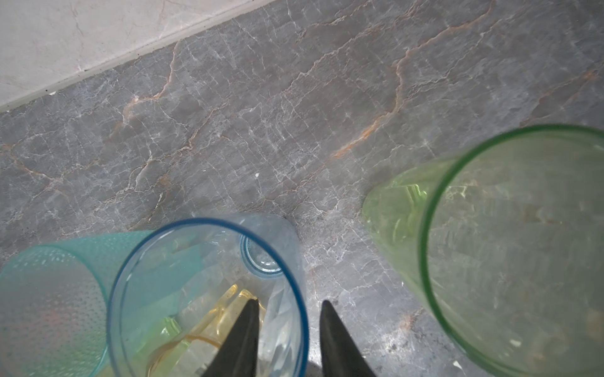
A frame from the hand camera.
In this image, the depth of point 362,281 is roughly 210mm.
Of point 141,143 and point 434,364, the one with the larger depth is point 141,143.
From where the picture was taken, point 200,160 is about 229mm away.
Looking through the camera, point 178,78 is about 232mm away.
